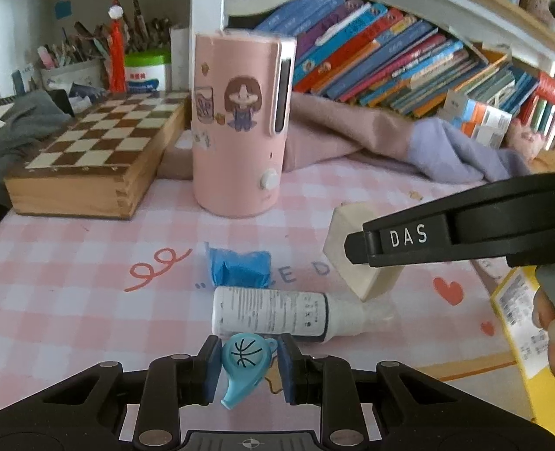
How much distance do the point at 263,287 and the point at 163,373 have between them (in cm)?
14.1

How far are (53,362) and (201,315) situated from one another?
111 mm

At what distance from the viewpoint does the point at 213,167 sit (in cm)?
27.6

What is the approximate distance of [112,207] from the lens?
272 millimetres

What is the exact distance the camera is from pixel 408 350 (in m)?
0.212

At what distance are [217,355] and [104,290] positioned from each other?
14.9 centimetres

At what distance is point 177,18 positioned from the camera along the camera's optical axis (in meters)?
0.563

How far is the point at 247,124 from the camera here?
0.249 meters

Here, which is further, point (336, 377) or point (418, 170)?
point (418, 170)

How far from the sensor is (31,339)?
0.171m

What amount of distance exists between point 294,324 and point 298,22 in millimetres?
467

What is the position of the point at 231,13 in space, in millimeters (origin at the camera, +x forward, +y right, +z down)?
(392, -58, -307)

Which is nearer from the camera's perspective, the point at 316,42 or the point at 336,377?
the point at 336,377

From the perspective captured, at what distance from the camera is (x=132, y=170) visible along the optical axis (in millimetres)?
272

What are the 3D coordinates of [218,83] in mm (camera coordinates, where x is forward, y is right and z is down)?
(230, -43, -109)

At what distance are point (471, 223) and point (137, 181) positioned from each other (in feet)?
0.928

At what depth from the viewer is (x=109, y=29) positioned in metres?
0.518

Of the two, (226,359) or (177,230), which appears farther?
(177,230)

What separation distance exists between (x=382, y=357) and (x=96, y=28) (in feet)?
2.475

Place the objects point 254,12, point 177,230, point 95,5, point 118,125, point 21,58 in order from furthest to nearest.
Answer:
point 95,5, point 21,58, point 254,12, point 118,125, point 177,230

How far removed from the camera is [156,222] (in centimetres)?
28.5

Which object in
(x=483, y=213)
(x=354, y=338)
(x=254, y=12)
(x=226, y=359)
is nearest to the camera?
(x=483, y=213)

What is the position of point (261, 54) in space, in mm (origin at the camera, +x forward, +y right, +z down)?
(216, -9, -126)
